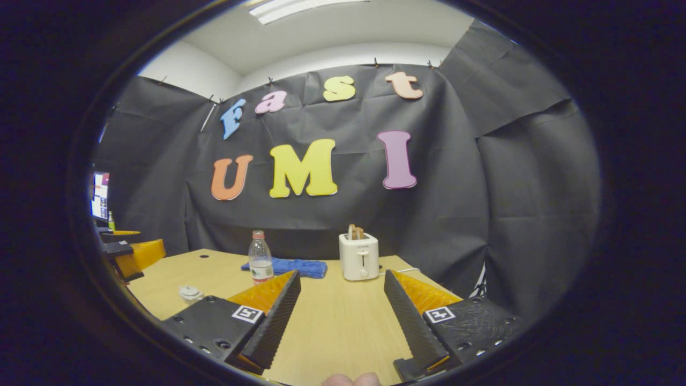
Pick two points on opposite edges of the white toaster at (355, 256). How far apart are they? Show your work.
True size ≈ 13.1 cm
Edges: (339, 257), (378, 256)
Size in the image = sqrt((378 - 339)^2 + (257 - 256)^2) = 39 px
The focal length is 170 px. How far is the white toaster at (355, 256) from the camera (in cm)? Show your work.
Depth = focal length * true size / size in the image = 170 * 13.1 / 39 = 57.1 cm
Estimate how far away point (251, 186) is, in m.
0.824
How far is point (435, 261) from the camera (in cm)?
66.7
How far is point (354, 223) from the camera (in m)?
0.764
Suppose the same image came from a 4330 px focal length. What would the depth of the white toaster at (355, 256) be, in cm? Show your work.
Depth = focal length * true size / size in the image = 4330 * 13.1 / 39 = 1454.4 cm
